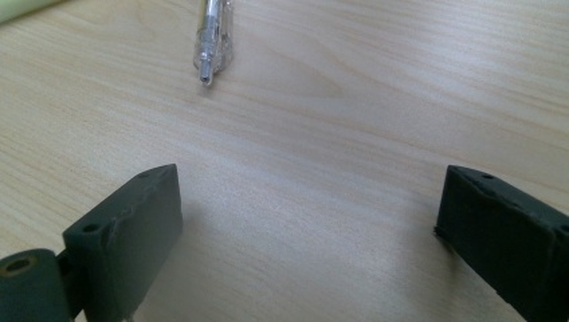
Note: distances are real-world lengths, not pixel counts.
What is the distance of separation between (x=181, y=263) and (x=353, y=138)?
0.08 meters

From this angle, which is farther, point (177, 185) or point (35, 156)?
point (35, 156)

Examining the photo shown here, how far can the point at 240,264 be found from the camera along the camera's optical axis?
0.10 metres

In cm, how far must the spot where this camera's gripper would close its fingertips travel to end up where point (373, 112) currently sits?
4.2

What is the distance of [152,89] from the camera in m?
0.13

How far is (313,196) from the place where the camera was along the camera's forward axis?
107mm

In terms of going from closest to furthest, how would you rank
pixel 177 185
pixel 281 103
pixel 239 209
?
1. pixel 177 185
2. pixel 239 209
3. pixel 281 103

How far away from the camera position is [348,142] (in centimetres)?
11.7

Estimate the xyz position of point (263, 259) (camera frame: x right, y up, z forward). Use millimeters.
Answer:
(-7, -33, 97)

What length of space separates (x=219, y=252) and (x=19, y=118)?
0.11 meters

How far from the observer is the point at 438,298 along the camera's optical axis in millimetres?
91

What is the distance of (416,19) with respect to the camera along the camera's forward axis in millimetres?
151

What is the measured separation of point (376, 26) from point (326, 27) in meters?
0.03

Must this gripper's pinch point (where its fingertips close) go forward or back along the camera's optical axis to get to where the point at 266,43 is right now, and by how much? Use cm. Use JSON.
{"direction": "forward", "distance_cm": 3.1}

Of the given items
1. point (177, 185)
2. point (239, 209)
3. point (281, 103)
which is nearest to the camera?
point (177, 185)

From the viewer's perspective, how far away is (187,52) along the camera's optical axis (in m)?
0.14

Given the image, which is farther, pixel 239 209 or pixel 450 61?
pixel 450 61

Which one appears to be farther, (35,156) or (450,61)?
(450,61)

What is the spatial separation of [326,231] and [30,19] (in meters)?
0.18

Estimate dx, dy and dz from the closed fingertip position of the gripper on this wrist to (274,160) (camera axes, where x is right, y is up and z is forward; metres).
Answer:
(-0.013, 0.007, 0.001)

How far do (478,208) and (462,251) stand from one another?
1.8 centimetres

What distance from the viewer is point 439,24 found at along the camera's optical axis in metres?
0.15

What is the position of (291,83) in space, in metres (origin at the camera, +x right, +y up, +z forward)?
(0.004, 0.035, 0.131)

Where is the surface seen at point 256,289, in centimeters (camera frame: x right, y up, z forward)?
(-0.9, -4.1, 9.3)

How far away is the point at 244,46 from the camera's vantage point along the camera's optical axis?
0.14 meters

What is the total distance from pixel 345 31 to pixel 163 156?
0.11 m

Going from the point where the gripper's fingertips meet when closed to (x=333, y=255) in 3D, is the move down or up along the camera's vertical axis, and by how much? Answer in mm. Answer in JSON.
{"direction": "down", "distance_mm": 25}
